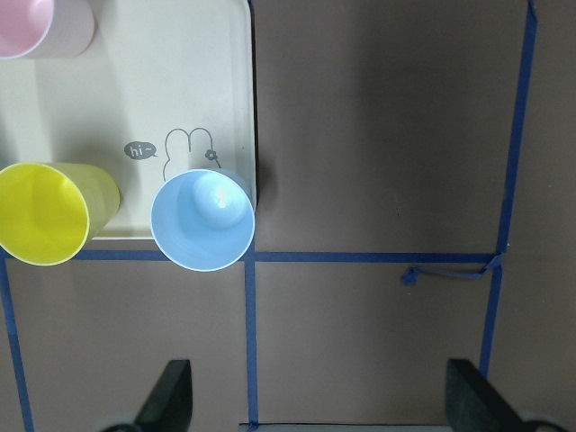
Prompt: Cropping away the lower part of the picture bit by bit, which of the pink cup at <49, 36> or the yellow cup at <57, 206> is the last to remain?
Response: the pink cup

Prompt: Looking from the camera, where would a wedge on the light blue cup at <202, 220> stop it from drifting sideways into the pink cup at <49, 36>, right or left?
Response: left

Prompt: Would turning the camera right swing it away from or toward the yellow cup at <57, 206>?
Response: away from

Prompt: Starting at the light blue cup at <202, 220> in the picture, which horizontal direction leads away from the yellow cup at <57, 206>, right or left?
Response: right

